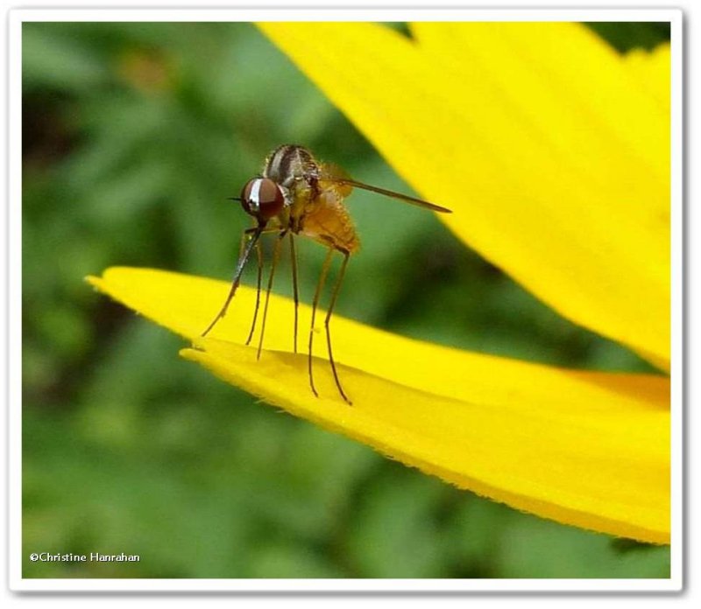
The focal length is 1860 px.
the yellow petal at pixel x=444, y=408 camera depth	40 millimeters.
distance between the yellow petal at pixel x=444, y=408 and the surface at x=198, y=313	6 millimeters.
range the bee fly at pixel x=308, y=216 to the surface at x=620, y=357	16 millimeters.
viewer distance to the surface at x=301, y=191	44 millimeters.
the surface at x=620, y=357 depth estimate	56 millimeters.
